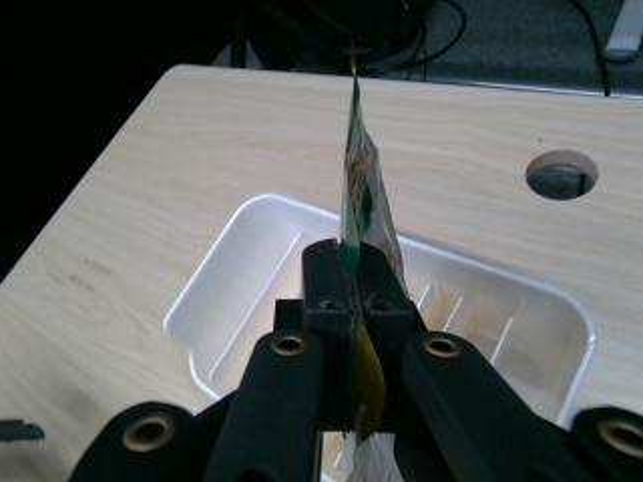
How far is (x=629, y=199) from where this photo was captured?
0.325 metres

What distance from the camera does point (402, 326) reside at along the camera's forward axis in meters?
0.080

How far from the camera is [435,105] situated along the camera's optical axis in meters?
0.428

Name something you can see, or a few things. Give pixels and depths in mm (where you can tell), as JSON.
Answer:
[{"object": "tray", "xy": [216, 292], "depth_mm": 313}, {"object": "pouch", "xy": [362, 185]}]

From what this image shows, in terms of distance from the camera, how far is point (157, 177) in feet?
1.709

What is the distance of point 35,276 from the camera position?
0.510 metres

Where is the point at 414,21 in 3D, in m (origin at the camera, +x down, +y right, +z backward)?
(-0.740, 0.312, -1.483)

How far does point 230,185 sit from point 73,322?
22.3cm

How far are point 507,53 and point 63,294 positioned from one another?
4.311ft

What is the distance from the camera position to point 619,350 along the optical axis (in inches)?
11.13

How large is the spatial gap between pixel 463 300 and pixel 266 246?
0.484 feet

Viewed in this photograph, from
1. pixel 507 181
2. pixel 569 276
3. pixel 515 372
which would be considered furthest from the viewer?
pixel 507 181

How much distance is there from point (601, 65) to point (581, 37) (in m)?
0.128

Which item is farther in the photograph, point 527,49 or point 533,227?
point 527,49

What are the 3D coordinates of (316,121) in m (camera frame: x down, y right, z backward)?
(-0.129, -0.006, -0.473)

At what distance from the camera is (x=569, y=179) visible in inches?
14.55

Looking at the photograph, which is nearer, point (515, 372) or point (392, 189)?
point (515, 372)

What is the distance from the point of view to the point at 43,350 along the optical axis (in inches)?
17.57
